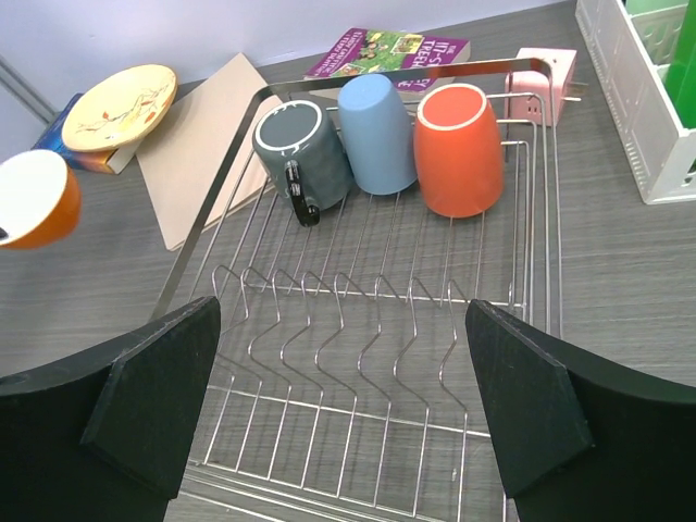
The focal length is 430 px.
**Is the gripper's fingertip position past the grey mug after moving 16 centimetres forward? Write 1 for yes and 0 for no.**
0

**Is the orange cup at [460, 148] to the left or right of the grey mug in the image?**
Right.

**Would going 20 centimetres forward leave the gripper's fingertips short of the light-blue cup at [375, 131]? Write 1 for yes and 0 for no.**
1

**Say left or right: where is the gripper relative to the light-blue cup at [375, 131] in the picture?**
Left.

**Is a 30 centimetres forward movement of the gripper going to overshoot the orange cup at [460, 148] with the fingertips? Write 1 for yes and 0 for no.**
1

